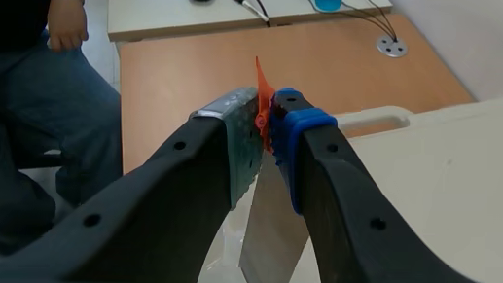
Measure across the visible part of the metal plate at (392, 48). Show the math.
Actual size ≈ 7.1 cm
Edges: (377, 44), (407, 49)
Size in pixels = sqrt((407 - 377)^2 + (49 - 44)^2) = 30 px
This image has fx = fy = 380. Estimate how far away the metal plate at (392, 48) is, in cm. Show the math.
Depth = focal length * actual size / size in pixels = 380 * 7.1 / 30 = 89.9 cm
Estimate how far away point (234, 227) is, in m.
0.350
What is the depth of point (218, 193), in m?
0.100
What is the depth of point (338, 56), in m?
0.857
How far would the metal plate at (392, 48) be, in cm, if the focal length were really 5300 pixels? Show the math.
Depth = focal length * actual size / size in pixels = 5300 * 7.1 / 30 = 1254.3 cm
